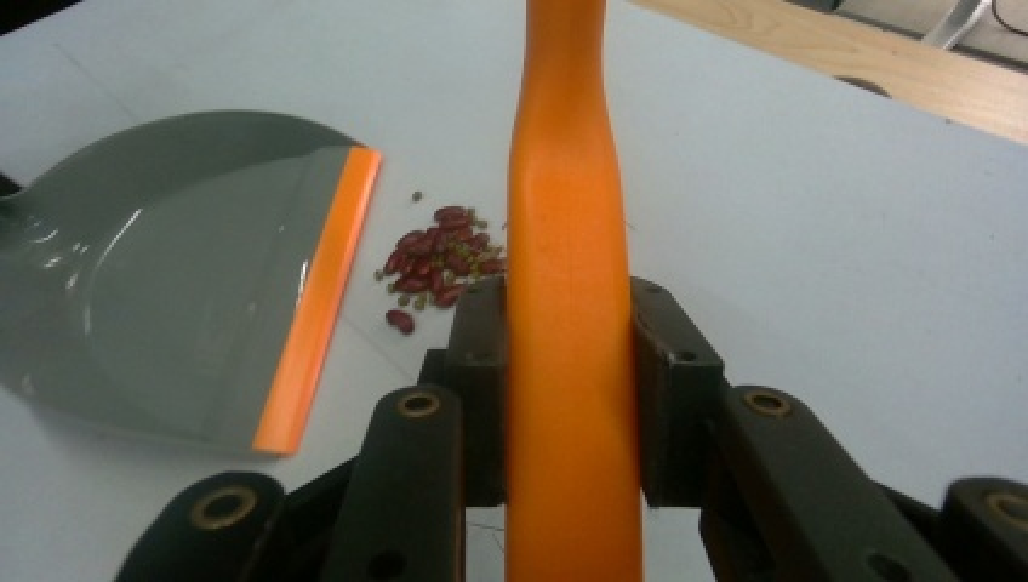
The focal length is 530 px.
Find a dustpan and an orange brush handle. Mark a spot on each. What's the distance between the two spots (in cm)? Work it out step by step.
Dustpan: at (180, 236), depth: about 28.4 cm
Orange brush handle: at (573, 452), depth: about 8.2 cm
Gap across the image: about 19.7 cm
Depth gap = 28.4 - 8.2 = 20.2 cm
Straight-line distance = sqrt(gap across the image^2 + depth gap^2) = sqrt(19.7^2 + 20.2^2) = 28.2 cm
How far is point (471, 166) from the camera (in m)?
0.298
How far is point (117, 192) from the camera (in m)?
0.269
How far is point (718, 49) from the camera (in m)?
0.340
